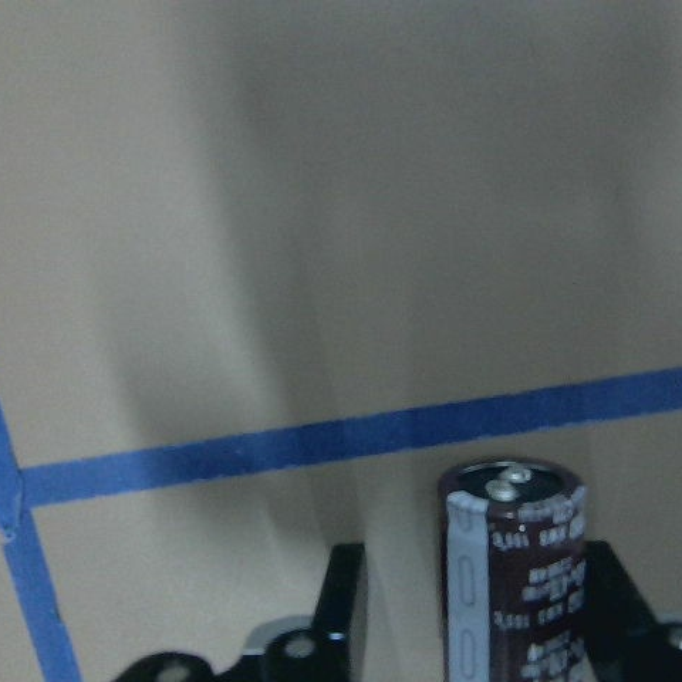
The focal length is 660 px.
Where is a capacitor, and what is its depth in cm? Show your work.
Pixel: (513, 515)
Endpoints: (442, 571), (584, 571)
Size in pixels = 584 - 442 = 142 px
Physical size ≈ 2.9 cm
Distance from the camera = focal length * physical size / size in pixels = 660 * 2.9 / 142 = 13.5 cm
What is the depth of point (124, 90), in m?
0.140
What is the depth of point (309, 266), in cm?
14.5
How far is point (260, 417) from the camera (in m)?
0.151
